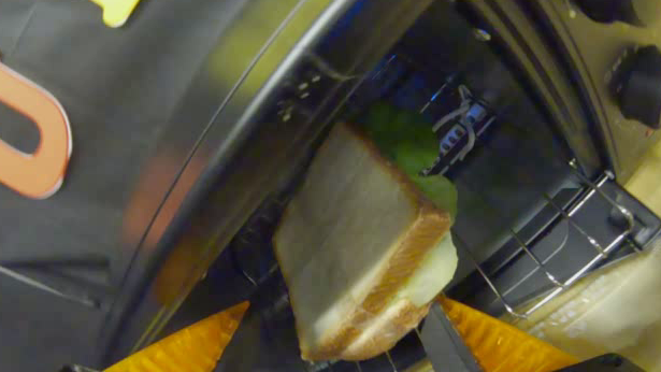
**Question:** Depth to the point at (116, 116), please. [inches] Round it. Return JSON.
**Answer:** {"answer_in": 20}

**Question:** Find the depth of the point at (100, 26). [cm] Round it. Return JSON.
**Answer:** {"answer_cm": 43}

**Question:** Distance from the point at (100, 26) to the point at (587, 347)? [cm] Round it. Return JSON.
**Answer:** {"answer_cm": 74}

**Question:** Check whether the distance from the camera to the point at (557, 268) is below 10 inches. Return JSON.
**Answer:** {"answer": true}

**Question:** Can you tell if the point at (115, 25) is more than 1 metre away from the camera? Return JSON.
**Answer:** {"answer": false}

